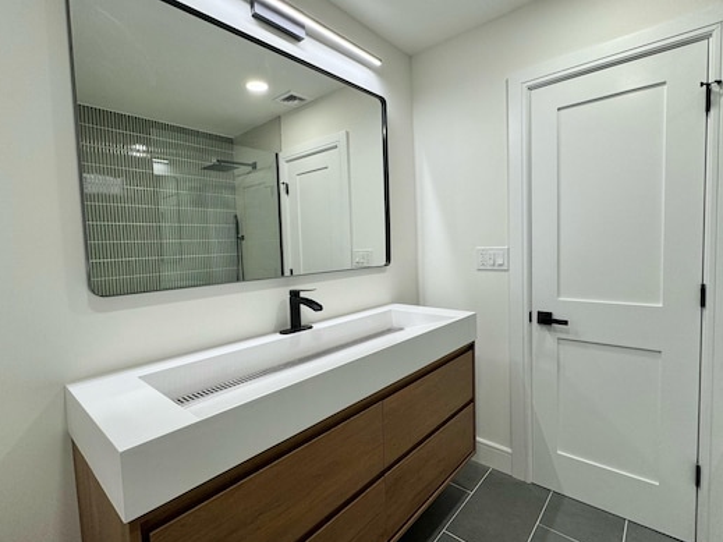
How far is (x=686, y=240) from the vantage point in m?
1.58

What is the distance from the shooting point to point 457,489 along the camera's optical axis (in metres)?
1.99

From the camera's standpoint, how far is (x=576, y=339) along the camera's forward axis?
1.87 meters

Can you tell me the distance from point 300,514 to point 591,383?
153cm

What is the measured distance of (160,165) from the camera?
3.98ft

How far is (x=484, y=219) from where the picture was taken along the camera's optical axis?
6.89ft

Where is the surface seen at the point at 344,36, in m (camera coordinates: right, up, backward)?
(-0.09, 1.17, -1.83)

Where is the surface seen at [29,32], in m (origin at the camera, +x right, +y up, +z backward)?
(-0.90, 0.64, -0.96)

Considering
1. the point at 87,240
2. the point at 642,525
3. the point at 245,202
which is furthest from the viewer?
the point at 642,525

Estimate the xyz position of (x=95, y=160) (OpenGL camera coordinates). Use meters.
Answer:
(-0.80, 0.33, -1.07)

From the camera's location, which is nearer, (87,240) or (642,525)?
(87,240)

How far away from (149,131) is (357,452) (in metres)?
1.25

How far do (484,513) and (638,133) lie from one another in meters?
1.88

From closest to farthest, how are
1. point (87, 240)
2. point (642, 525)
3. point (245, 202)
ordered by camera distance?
point (87, 240), point (245, 202), point (642, 525)

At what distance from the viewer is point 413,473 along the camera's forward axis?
1.45 m

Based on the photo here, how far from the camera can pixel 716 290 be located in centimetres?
153

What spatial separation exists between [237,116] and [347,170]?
0.66m

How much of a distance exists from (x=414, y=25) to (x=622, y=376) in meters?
2.06

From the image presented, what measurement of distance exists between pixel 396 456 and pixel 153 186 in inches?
49.9

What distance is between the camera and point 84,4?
3.40 ft

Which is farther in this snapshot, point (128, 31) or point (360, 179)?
point (360, 179)

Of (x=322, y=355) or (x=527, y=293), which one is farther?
(x=527, y=293)

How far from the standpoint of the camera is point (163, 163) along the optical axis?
122cm
